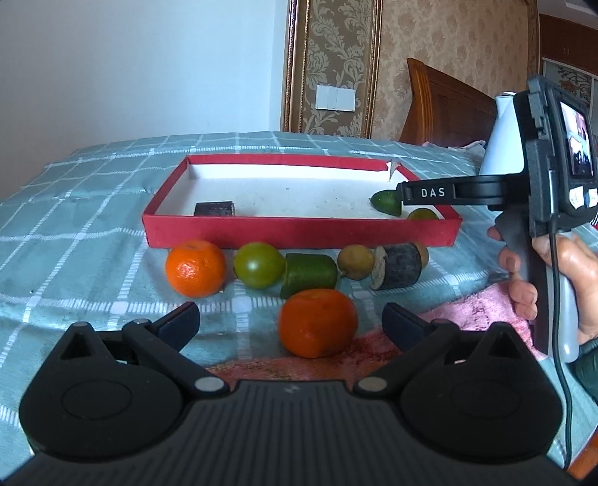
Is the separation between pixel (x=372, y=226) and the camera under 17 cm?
Nope.

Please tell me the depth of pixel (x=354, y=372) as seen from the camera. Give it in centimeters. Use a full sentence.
Pixel (x=354, y=372) lies at roughly 13.3 cm from the camera.

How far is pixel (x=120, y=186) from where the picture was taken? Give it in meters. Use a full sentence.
Pixel (x=120, y=186) sits 0.352 m from the camera.

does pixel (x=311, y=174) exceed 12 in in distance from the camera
Yep.

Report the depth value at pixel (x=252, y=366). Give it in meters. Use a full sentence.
Pixel (x=252, y=366) has a depth from the camera of 0.130 m.

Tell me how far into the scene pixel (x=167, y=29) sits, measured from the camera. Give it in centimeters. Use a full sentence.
The estimated depth of pixel (x=167, y=29) from the camera is 64.5 cm.

